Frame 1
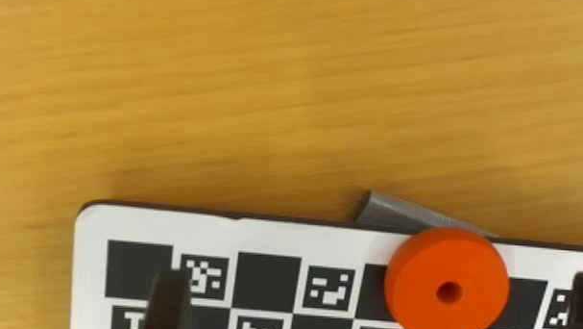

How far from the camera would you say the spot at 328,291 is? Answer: 8.9 in
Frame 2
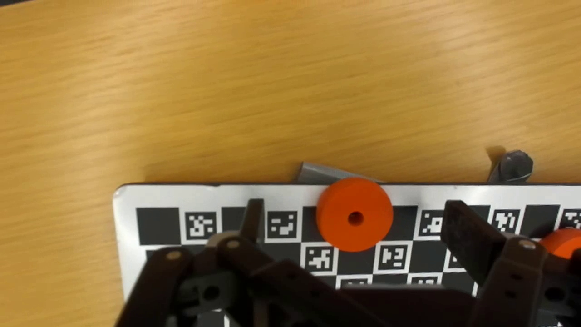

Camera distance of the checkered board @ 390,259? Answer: 7.1 in
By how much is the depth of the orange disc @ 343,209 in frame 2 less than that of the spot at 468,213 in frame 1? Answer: 3.3 in
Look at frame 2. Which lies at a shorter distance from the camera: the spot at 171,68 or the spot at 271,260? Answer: the spot at 271,260
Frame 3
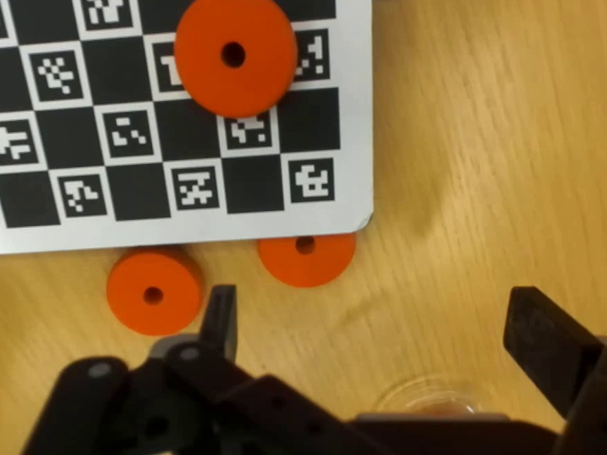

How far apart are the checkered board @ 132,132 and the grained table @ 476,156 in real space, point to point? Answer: 4.9 in
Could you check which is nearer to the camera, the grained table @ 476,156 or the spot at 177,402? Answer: the spot at 177,402
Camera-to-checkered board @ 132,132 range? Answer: 6.6 in
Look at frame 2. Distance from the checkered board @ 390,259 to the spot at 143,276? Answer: 5.1 in
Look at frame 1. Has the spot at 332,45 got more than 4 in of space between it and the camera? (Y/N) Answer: Y
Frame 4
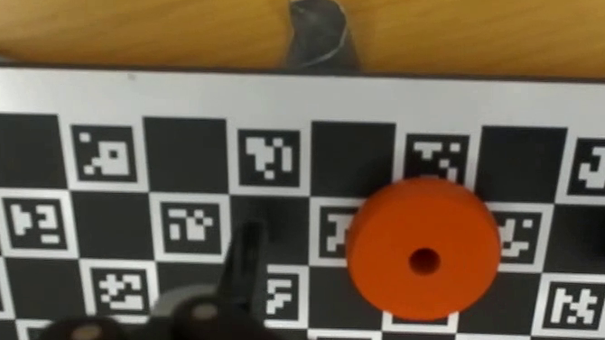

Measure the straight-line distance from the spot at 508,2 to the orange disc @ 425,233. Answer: 2.4 in
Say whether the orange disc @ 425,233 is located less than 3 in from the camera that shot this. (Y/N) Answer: N
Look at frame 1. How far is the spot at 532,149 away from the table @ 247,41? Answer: 4.0 in
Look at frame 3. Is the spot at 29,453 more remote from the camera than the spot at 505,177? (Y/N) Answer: N
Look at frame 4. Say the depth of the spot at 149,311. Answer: 7.2 in
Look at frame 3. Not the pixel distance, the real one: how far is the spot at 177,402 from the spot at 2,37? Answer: 5.1 in
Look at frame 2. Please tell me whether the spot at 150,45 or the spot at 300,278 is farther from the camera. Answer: the spot at 150,45
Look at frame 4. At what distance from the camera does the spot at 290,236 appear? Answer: 6.7 in
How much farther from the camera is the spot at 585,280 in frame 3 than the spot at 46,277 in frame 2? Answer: 1.3 in
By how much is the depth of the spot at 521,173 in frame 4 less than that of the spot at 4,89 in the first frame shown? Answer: 2.3 in
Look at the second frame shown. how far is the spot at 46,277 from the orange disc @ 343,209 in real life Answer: 6.6 in
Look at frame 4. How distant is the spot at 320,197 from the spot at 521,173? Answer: 1.9 in
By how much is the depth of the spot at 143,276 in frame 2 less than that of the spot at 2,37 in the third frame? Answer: 2.4 in
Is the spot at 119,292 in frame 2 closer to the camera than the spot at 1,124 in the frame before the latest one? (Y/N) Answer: N
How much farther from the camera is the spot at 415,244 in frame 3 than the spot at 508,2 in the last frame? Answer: 1.6 in
